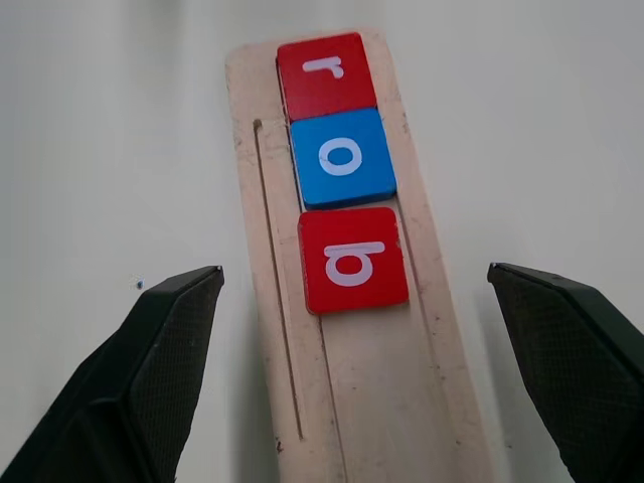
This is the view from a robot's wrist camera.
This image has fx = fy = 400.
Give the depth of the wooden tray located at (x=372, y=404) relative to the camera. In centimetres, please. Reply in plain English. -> Seen from the camera, the wooden tray located at (x=372, y=404) lies at a depth of 10.6 centimetres.
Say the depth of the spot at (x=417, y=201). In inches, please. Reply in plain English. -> Along the camera's viewing axis, the spot at (x=417, y=201) is 4.8 inches out.
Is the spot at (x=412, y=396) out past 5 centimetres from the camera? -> Yes.
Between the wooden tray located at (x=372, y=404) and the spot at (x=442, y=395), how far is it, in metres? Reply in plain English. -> The direct distance between the spot at (x=442, y=395) and the wooden tray located at (x=372, y=404) works out to 0.019 metres.
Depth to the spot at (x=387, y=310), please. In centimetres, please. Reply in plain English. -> Seen from the camera, the spot at (x=387, y=310) lies at a depth of 11.2 centimetres.
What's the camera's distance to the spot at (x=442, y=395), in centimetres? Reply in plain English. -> Looking through the camera, the spot at (x=442, y=395) is about 10.6 centimetres away.
